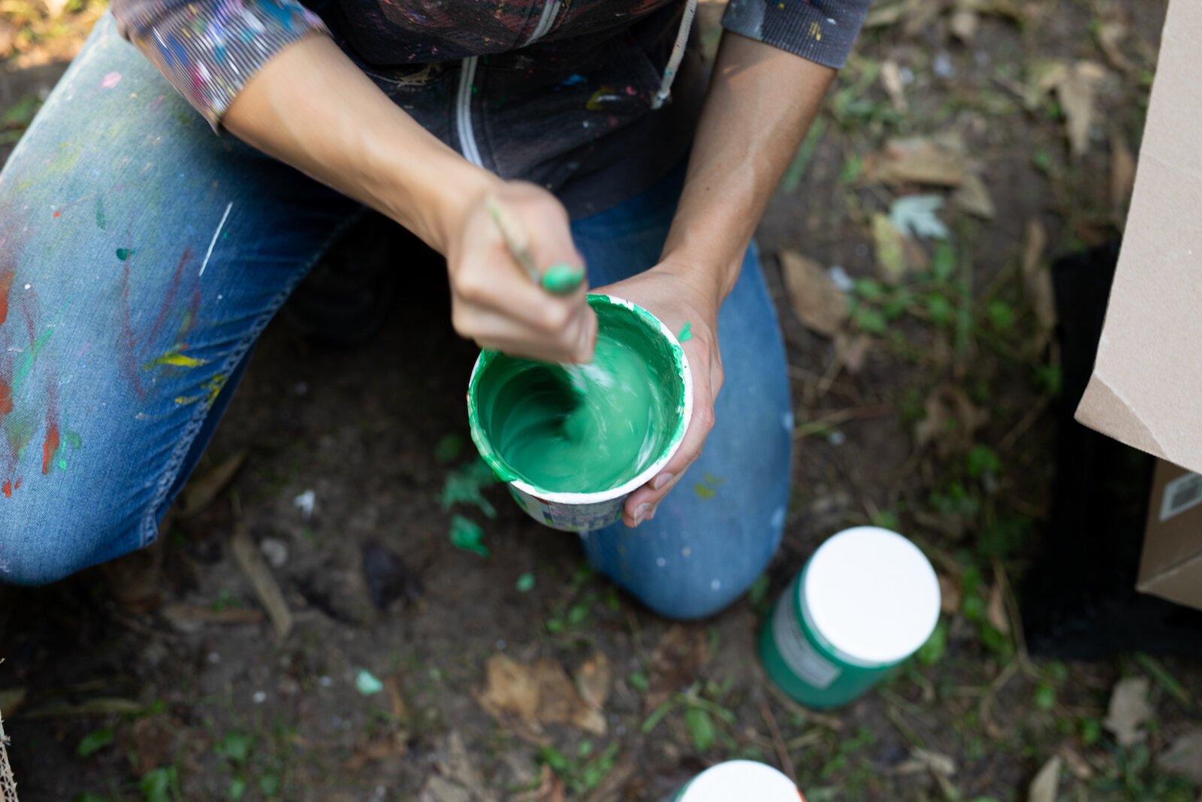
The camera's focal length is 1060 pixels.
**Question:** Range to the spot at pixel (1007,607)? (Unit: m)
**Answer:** 0.944 m

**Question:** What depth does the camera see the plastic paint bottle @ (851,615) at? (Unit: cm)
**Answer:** 76.2 cm

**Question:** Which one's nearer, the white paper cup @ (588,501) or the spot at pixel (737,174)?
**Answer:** The white paper cup @ (588,501)

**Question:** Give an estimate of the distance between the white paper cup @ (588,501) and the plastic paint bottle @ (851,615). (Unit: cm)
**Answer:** 31.1 cm

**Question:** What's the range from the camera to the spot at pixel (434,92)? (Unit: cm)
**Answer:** 66.7 cm

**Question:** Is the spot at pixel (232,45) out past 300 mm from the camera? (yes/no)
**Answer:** Yes

